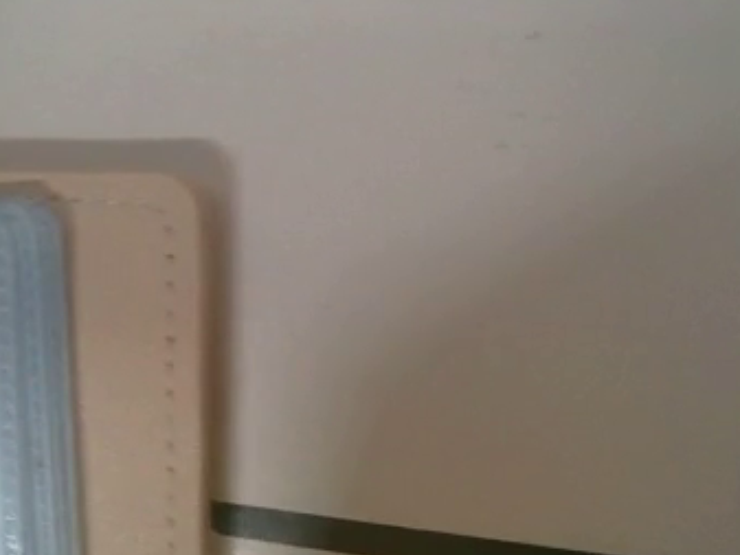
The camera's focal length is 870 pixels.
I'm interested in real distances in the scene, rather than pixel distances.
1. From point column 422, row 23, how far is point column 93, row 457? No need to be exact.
0.06 m
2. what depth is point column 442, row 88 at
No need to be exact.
0.09 m.
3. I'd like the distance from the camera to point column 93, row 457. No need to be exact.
About 0.09 m from the camera.
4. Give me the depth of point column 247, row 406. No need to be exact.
Its depth is about 0.09 m.
